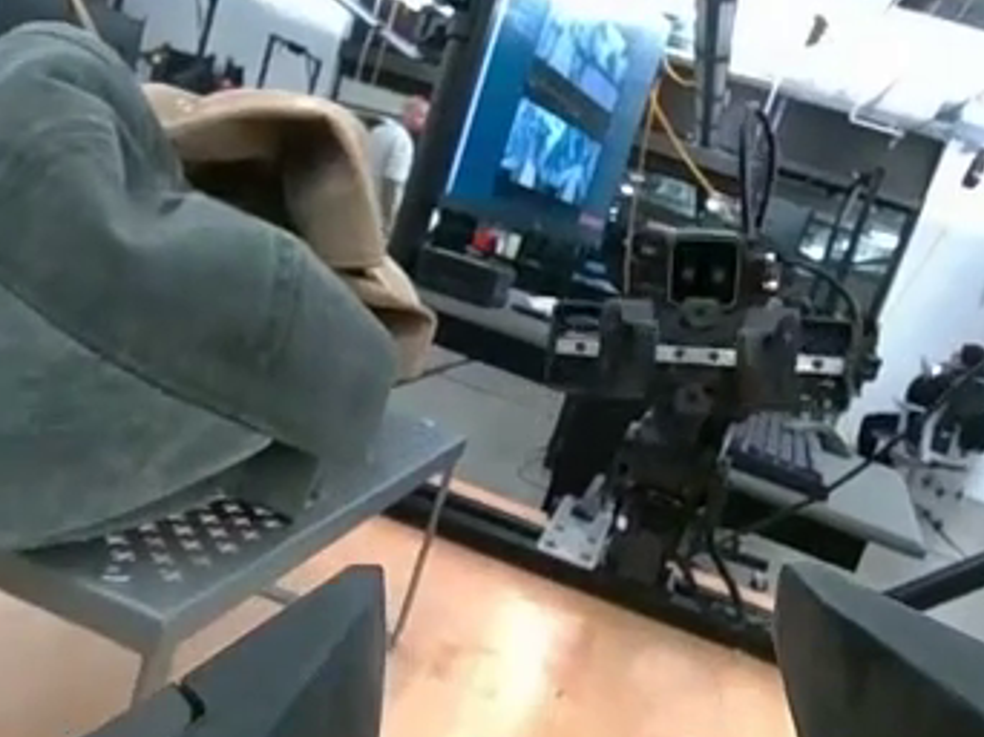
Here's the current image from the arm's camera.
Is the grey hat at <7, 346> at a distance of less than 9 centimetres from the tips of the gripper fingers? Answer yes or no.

no

